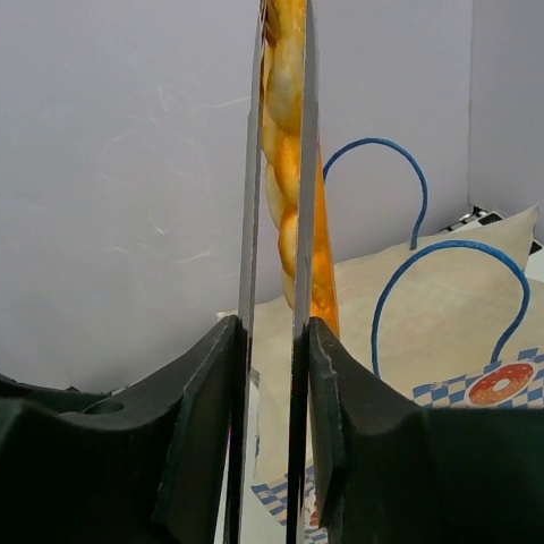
Question: Before grasping the bag near (439, 329), should you move the gripper right?
a) Yes
b) No
Answer: a)

Question: Distance between end-effector fingertips and the loaf near (289, 171)?
a) 3 cm
b) 6 cm
Answer: b)

Question: Suppose you drive the end effector forward by 12 cm. Would you still come up short of the bag near (439, 329)?
a) No
b) Yes
Answer: b)

